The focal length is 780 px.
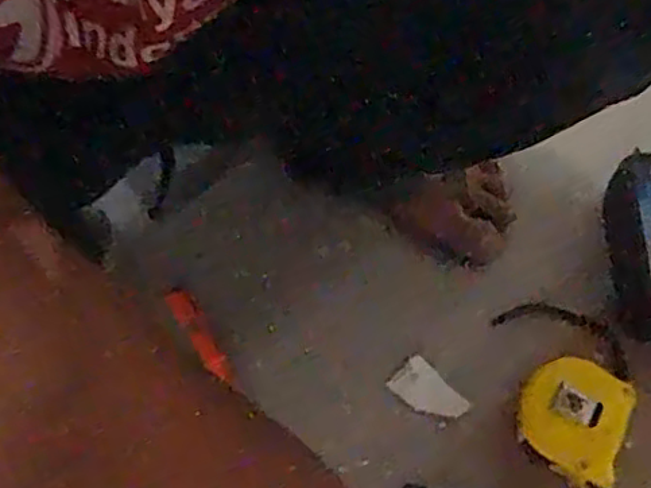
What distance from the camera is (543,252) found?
0.61m

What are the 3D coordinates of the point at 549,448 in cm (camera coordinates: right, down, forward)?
(15.8, 14.5, 54.6)

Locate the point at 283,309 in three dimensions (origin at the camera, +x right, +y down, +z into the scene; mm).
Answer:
(-32, 50, 608)

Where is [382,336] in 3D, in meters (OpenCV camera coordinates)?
(0.044, 0.073, 0.614)

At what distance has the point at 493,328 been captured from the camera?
0.61m

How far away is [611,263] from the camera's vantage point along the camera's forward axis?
589 millimetres

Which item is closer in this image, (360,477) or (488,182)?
(360,477)

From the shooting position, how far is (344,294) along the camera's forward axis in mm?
622

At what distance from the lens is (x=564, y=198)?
617 mm

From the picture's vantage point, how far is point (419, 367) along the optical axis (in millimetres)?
600

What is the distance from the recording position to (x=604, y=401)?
0.54 meters

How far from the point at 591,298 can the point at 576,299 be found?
0.037ft

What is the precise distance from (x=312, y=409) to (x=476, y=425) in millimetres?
124

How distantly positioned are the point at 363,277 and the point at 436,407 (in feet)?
0.39

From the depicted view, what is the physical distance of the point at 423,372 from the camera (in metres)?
0.60

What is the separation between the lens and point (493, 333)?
0.61 metres

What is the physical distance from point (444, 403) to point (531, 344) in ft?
0.27

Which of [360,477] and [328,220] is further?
[328,220]

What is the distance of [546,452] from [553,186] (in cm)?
21.0

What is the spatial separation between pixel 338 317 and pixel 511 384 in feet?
0.47

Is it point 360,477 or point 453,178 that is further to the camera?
point 453,178
